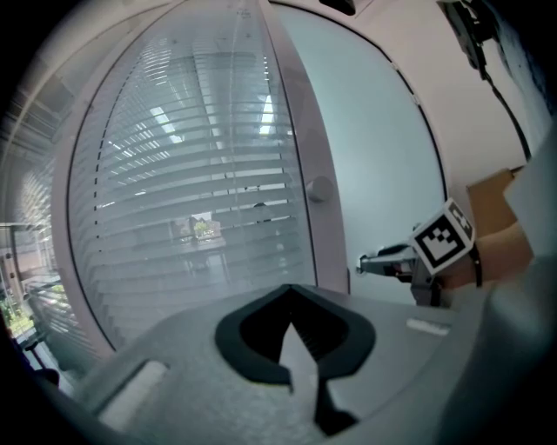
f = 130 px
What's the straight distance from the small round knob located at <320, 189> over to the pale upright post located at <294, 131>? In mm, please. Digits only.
87
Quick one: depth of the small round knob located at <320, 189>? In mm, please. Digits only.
156
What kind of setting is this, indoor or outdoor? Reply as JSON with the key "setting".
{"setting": "indoor"}
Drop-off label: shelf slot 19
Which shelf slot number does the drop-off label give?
Slot 19
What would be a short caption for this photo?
Robot gripper view of an office interior
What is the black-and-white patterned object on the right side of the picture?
It is a square fiducial marker, like a printed tag used for tracking.
